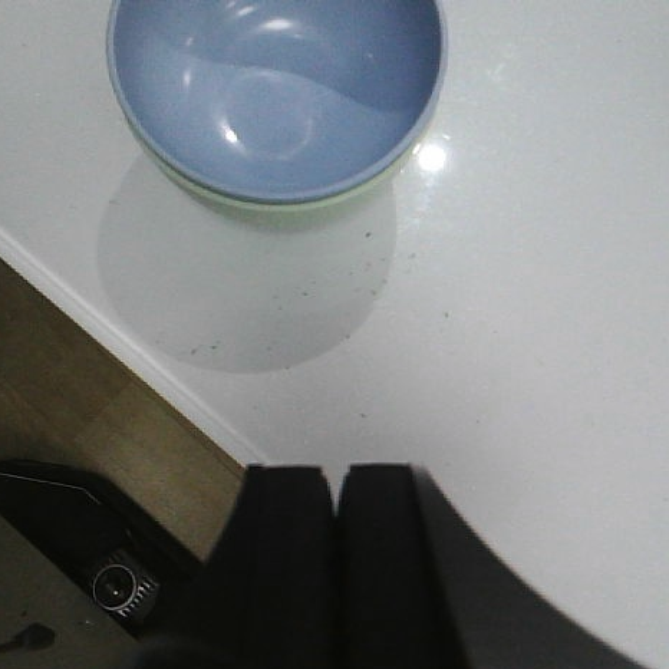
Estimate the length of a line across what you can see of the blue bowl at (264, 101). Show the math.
Actual size ≈ 12.3 cm
Edge pixels: (119, 101), (435, 101)
Size in the image = 435 - 119 = 316 px
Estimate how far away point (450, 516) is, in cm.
9.7
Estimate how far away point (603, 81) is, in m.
0.37
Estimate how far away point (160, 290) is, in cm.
32.6
